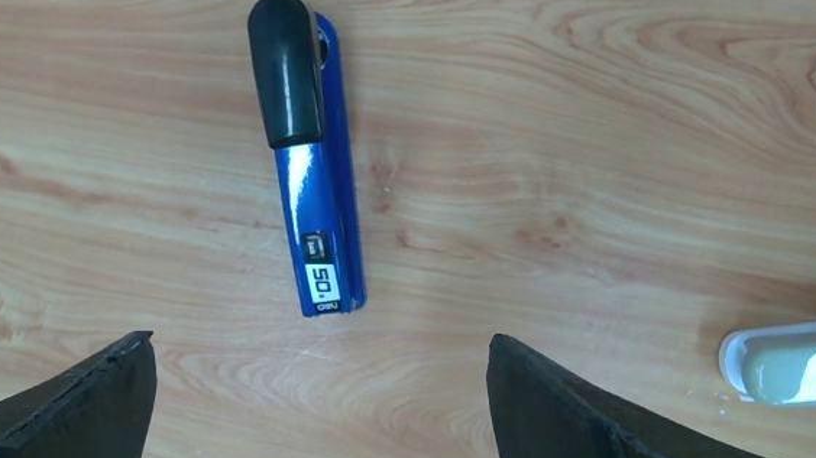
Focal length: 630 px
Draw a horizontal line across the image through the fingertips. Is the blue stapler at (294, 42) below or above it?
Above
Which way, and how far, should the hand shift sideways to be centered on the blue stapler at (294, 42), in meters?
Left 0.012 m
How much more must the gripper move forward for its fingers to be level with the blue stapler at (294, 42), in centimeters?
15.7 cm
